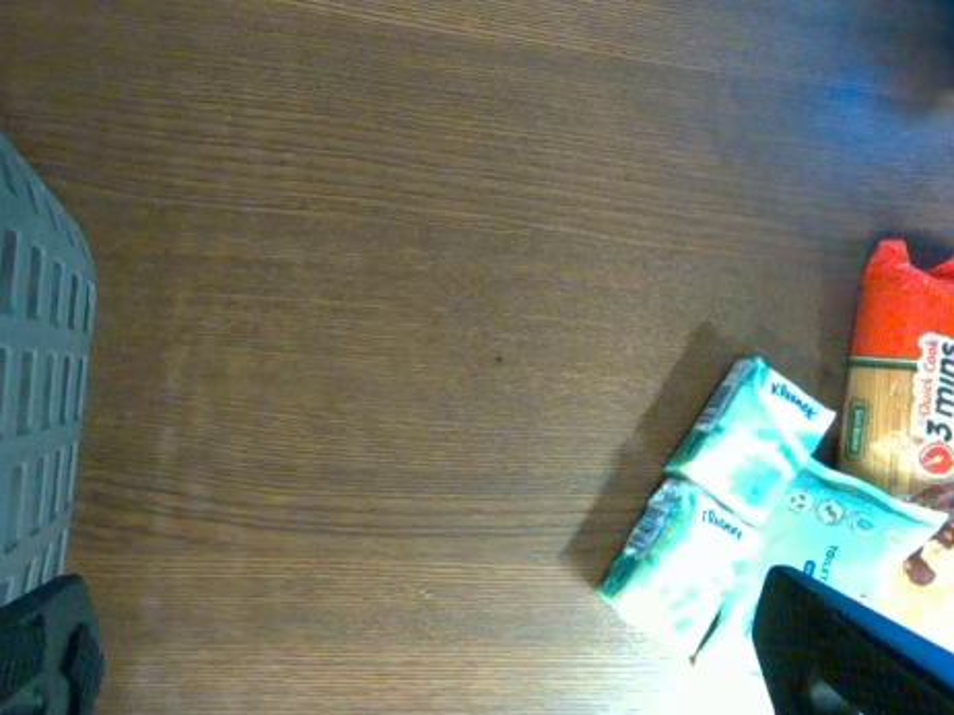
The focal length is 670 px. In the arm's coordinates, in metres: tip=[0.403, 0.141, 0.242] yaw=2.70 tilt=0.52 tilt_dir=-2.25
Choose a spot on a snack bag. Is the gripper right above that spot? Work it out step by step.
Snack bag: pixel (920, 423)
Going straight down, the gripper lands at: (363, 460)
Offset right in the image ≈ 0.301 m
Offset up in the image ≈ 0.021 m
Image right, in the arm's axes = (cos(yaw), sin(yaw)) = (cos(2.70), sin(2.70)) = (-0.904, 0.427)
Image up, in the arm's axes = (-sin(yaw), cos(yaw)) = (-0.427, -0.904)
Move = offset right × image right + offset up × image up = 0.301 × (-0.904, 0.427) + 0.021 × (-0.427, -0.904) = (-0.281, 0.110) m
Goal = tip + move = (0.403, 0.141) + (-0.281, 0.110) = (0.122, 0.251) m
Length of the move = √((-0.281)² + 0.110²) = 0.302 m
Lined up (within 0.02 m)? 0.302 ≥ 0.02, so no
